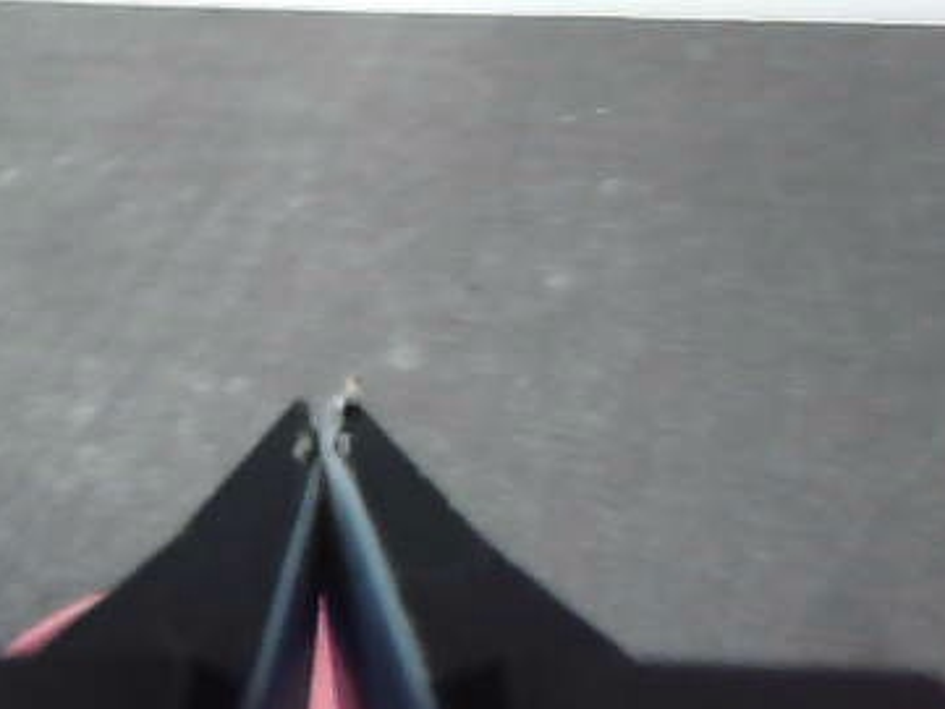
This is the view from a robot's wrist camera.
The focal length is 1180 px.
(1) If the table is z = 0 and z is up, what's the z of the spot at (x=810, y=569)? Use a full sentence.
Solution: Measured up from the table, the spot at (x=810, y=569) is at 0.0 centimeters.
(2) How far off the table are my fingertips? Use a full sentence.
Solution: The tool tip's height over the table is 26.9 centimeters.
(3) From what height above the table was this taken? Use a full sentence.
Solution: The camera is 36.7 centimeters above the table.
